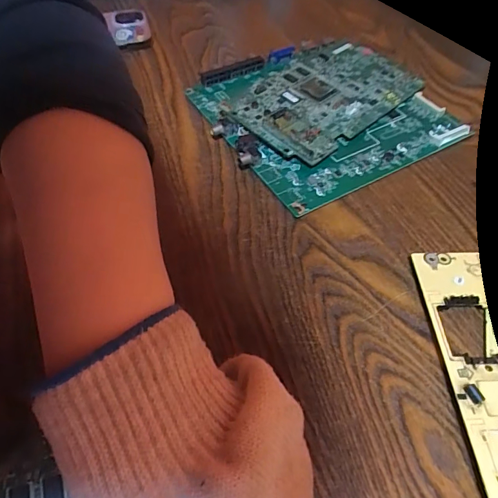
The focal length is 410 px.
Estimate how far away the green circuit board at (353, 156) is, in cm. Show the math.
Edges: (187, 91), (472, 133)
Actual size ≈ 23.8 cm
Apparent size = √((472 - 187)² + (133 - 91)²) = 288 px
Distance from the camera = focal length · actual size / apparent size = 410 · 23.8 / 288 = 33.9 cm
